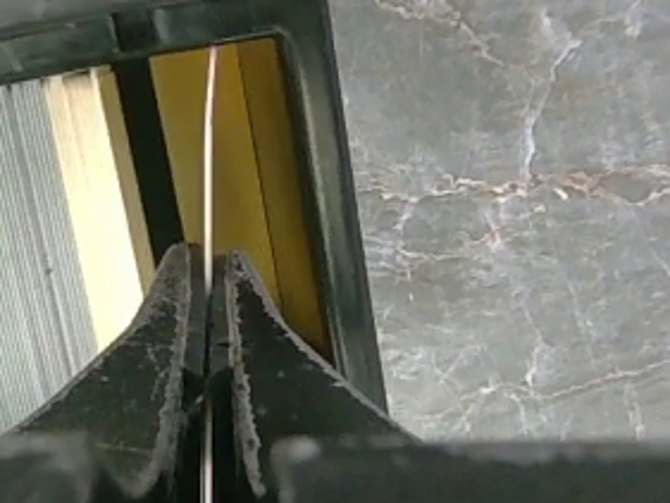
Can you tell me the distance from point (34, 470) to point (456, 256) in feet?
0.792

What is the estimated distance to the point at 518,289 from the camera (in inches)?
10.94

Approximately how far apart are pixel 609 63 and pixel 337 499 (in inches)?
9.80

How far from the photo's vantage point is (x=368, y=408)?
0.286 feet

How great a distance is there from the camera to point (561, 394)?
0.291 metres

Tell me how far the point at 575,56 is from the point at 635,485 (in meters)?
0.240

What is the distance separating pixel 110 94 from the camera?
0.191 m

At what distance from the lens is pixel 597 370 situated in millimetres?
291

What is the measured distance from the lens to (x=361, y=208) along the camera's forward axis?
26.1 cm

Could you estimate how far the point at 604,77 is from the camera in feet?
0.867

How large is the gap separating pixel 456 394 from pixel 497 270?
0.039m

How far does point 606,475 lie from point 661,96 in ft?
0.830

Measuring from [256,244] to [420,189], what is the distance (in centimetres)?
6.9

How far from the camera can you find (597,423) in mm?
297

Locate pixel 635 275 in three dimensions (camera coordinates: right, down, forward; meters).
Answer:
(0.086, 0.006, 0.284)

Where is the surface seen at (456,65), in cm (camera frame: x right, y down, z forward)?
(3.2, -5.1, 25.4)

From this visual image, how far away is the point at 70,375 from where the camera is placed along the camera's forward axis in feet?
0.688

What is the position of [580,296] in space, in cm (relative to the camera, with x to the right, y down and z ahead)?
(7.0, 1.2, 28.3)
